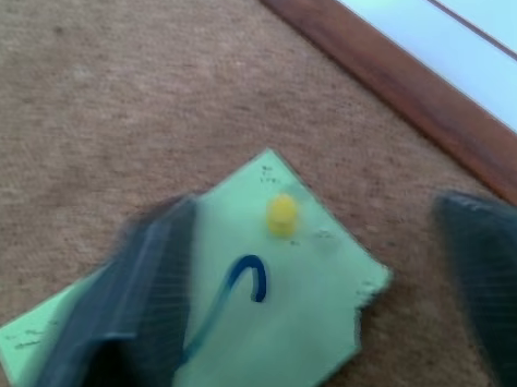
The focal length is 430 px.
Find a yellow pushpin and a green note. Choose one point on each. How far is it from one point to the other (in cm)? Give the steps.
Yellow pushpin: at (281, 218), depth: about 11.0 cm
Green note: at (267, 352), depth: about 9.5 cm
Offset across the image: about 2.9 cm
Depth offset = 11.0 - 9.5 = 1.5 cm
Distance = sqrt(offset across the image^2 + depth offset^2) = sqrt(2.9^2 + 1.5^2) = 3.3 cm
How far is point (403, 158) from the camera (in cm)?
12.0
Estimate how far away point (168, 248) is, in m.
0.08
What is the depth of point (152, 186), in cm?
11.6
